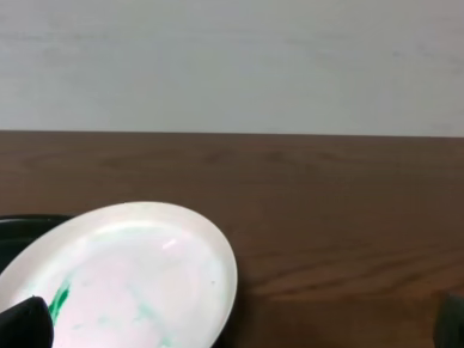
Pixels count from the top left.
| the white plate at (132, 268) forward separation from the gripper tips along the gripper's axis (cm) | 18.1 |
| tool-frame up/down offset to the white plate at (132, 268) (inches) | down 4.5 |
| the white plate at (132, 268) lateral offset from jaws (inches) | left 3.3 |
